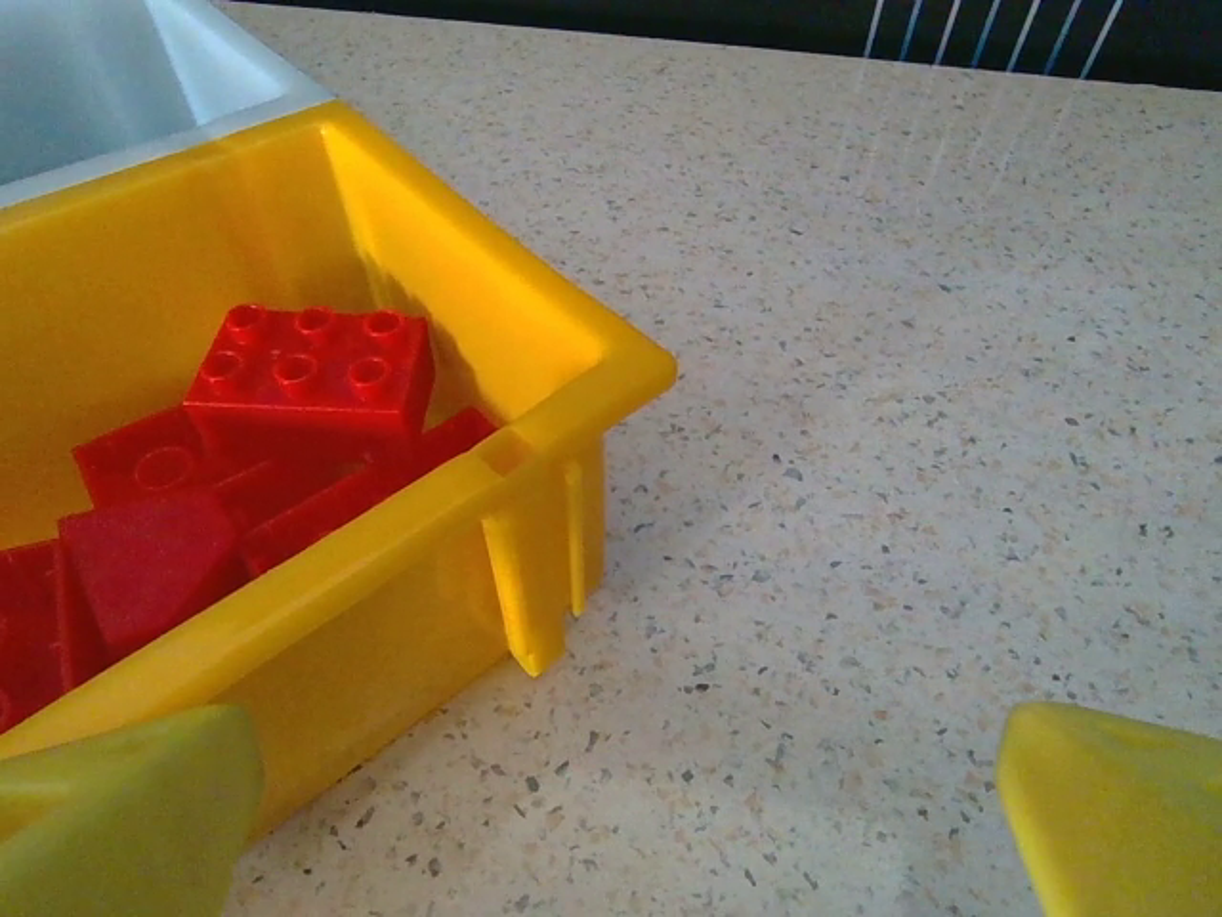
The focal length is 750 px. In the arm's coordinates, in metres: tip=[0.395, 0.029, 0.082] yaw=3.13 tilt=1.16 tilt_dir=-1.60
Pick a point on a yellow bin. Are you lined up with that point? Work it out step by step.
Yellow bin: at (298, 211)
Going straight down, the gripper lands at: (612, 874)
Gap right in the image ≈ -0.078 m
Gap up in the image ≈ 0.130 m
Image right, in the arm's axes = (cos(yaw), sin(yaw)) = (cos(3.13), sin(3.13)) = (-1.000, 0.012)
Image up, in the arm's axes = (-sin(yaw), cos(yaw)) = (-0.012, -1.000)
Move = gap right · image right + gap up · image up = -0.078 · (-1.000, 0.012) + 0.130 · (-0.012, -1.000) = (0.076, -0.131) m
Goal = tip + move = (0.395, 0.029) + (0.076, -0.131) = (0.471, -0.102) m
Length of the move = √(0.076² + (-0.131)²) = 0.151 m
Lined up (within 0.02 m)? 0.151 ≥ 0.02, so no
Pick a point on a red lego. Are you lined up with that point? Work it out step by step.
Red lego: at (316, 367)
Going straight down, the gripper lands at: (612, 874)
Gap right in the image ≈ -0.066 m
Gap up in the image ≈ 0.089 m
Image right, in the arm's axes = (cos(yaw), sin(yaw)) = (cos(3.13), sin(3.13)) = (-1.000, 0.012)
Image up, in the arm's axes = (-sin(yaw), cos(yaw)) = (-0.012, -1.000)
Move = gap right · image right + gap up · image up = -0.066 · (-1.000, 0.012) + 0.089 · (-0.012, -1.000) = (0.065, -0.090) m
Goal = tip + move = (0.395, 0.029) + (0.065, -0.090) = (0.460, -0.061) m
Length of the move = √(0.065² + (-0.090)²) = 0.111 m
Lined up (within 0.02 m)? 0.111 ≥ 0.02, so no
